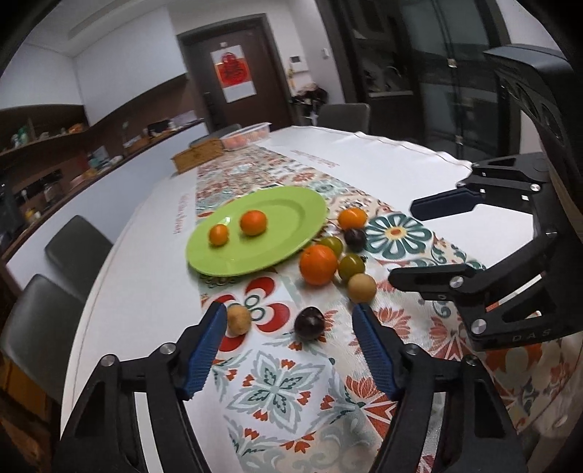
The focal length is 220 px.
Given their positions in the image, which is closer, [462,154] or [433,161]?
[433,161]

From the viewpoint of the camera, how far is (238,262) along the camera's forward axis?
0.272 metres

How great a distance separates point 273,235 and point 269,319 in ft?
0.432

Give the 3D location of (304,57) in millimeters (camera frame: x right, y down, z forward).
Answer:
(162, -2060, 1781)

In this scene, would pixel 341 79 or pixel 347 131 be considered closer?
pixel 347 131

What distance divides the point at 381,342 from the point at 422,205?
0.117 metres

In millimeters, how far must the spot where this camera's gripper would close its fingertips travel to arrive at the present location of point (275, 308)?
91

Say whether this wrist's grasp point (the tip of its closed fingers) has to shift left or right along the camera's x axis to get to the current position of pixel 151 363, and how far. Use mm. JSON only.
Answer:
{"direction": "left", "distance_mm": 51}

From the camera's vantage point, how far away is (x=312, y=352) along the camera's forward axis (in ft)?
0.556

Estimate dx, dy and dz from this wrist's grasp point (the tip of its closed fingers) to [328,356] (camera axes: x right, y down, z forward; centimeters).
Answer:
(3.2, 5.3, 3.2)

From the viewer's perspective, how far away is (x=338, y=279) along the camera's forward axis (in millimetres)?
224

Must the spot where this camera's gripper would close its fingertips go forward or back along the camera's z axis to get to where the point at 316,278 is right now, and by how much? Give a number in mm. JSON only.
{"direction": "forward", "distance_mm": 78}

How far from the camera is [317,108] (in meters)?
1.911

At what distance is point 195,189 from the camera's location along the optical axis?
0.646m

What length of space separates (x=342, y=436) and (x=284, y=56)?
2692mm

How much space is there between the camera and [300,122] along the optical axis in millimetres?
2176

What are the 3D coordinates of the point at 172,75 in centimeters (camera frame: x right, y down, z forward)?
(-97.9, -144.6, 127.9)

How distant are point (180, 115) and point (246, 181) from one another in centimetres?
183.2

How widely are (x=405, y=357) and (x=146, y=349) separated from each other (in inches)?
10.47

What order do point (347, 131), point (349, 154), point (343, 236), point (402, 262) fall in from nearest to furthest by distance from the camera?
point (402, 262) < point (343, 236) < point (349, 154) < point (347, 131)

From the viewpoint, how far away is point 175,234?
0.424m

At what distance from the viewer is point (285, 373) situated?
0.523ft

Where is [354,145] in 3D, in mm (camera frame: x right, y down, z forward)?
(189, -295, 584)

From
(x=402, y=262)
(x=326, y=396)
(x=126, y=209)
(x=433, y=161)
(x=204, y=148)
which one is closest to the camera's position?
(x=326, y=396)

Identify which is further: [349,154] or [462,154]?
[462,154]

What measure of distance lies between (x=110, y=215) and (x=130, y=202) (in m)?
0.403

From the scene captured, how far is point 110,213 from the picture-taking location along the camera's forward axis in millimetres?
1172
